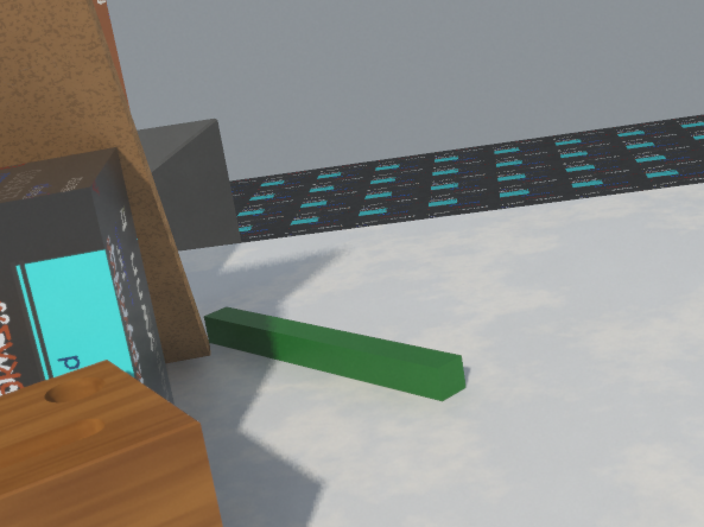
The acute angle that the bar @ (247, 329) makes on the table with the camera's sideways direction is 46 degrees.
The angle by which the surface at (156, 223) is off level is 50 degrees.
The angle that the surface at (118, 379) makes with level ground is 0 degrees.
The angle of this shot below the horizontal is 16 degrees.
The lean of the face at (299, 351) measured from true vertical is 0 degrees.
